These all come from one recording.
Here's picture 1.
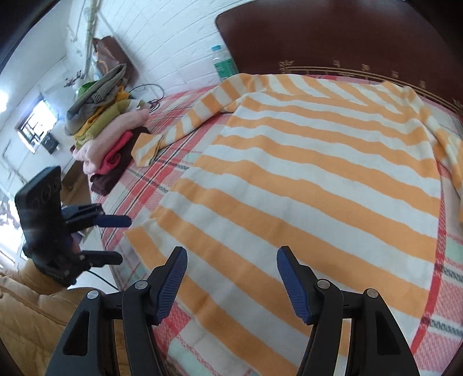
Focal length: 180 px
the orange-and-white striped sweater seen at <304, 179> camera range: 7 inches
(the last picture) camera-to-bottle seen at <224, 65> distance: 18 inches
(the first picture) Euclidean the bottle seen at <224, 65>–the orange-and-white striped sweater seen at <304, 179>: 20 inches
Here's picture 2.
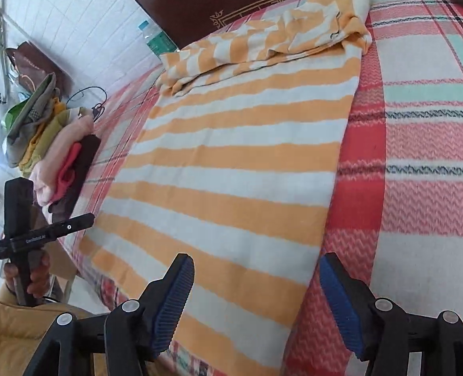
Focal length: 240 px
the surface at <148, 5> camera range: 20 inches
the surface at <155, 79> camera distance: 23 inches
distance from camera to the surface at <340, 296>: 3 inches
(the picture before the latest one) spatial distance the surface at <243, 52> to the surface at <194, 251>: 22 inches
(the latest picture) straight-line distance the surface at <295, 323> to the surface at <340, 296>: 2 inches
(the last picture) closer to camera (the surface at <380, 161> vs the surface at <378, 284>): the surface at <378, 284>
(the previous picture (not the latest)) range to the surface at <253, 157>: 9 inches
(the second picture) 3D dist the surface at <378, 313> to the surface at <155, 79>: 26 inches
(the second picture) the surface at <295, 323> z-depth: 5 inches
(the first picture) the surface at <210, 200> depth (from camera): 8 inches
